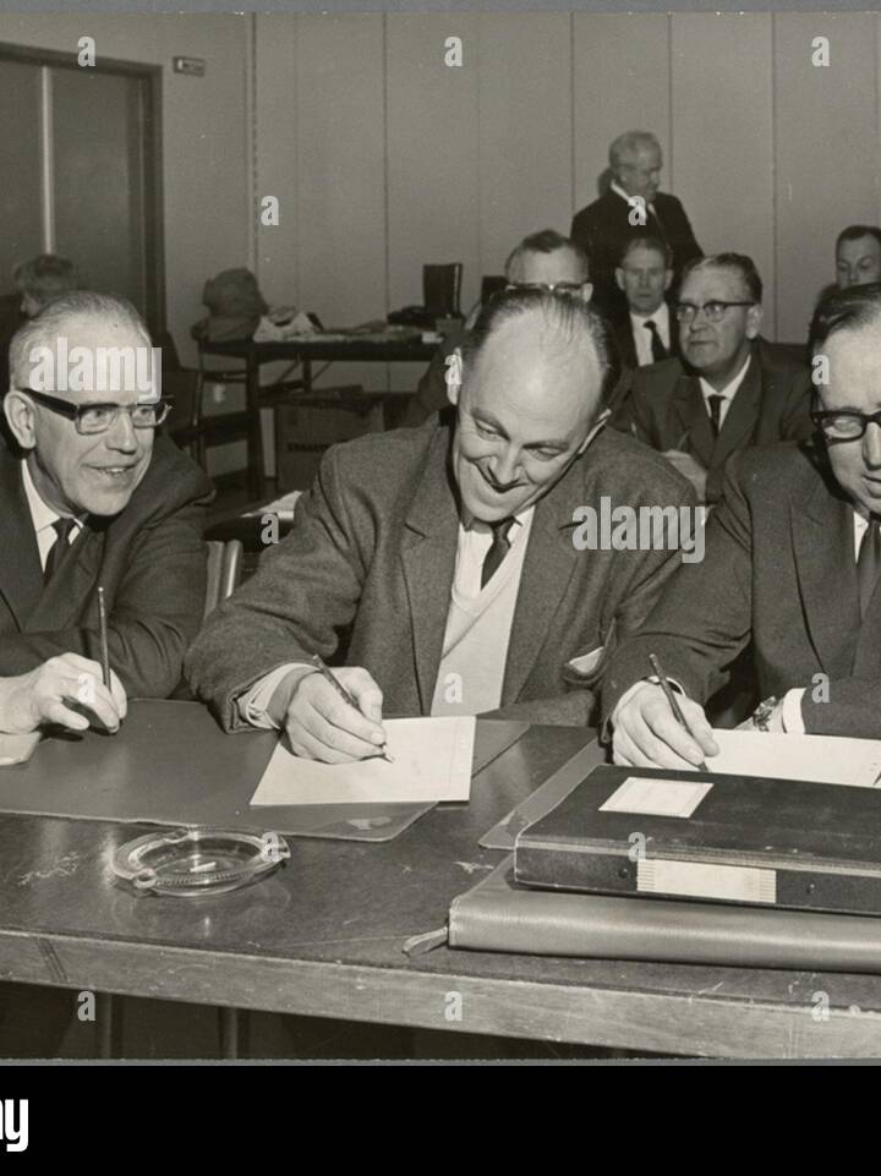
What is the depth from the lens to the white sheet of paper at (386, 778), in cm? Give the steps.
Opposite edges: (267, 764), (472, 759)
Physical size across the line of sight ≈ 25.7 cm
Size in the image = √((472 − 267)² + (764 − 759)²) = 205 px
Focal length ≈ 1470 px
Distance from the camera = focal length × physical size ÷ size in the image = 1470 × 25.7 ÷ 205 = 184.3 cm
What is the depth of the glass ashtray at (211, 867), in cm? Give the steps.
Opposite edges: (111, 860), (287, 860)
Physical size across the line of sight ≈ 18.7 cm
Size in the image = 287 − 111 = 176 px
Distance from the camera = focal length × physical size ÷ size in the image = 1470 × 18.7 ÷ 176 = 156.2 cm
